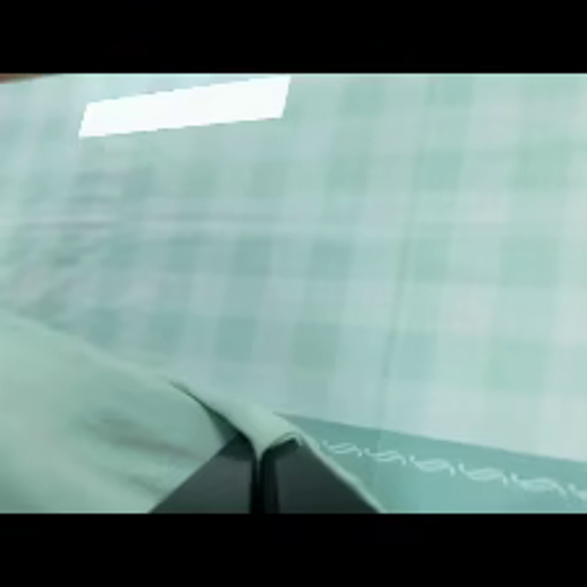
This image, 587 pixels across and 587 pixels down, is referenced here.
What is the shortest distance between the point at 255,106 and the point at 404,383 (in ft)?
1.022

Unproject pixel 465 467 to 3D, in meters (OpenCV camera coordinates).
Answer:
(0.148, 0.100, 0.422)

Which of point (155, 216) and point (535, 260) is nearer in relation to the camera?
point (535, 260)

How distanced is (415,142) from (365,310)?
0.149 meters

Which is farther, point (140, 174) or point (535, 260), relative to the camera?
point (140, 174)

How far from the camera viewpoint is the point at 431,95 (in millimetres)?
508

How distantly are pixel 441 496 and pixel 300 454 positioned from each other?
295 millimetres

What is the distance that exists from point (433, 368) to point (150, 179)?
354 millimetres

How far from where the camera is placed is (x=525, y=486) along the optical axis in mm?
401

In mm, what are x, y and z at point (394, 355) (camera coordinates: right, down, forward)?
(109, 23, 468)

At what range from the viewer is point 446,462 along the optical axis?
43.0cm

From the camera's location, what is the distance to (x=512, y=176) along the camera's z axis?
460 mm

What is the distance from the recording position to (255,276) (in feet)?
1.782

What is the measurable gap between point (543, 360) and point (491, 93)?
0.222m

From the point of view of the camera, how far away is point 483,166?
0.472 m

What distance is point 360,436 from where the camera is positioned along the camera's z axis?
18.26 inches

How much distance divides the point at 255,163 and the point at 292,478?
0.465 meters

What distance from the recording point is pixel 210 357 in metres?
0.543

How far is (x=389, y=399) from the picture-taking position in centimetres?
46.1

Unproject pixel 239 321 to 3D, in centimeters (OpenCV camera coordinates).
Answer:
(-1.4, -0.5, 53.9)
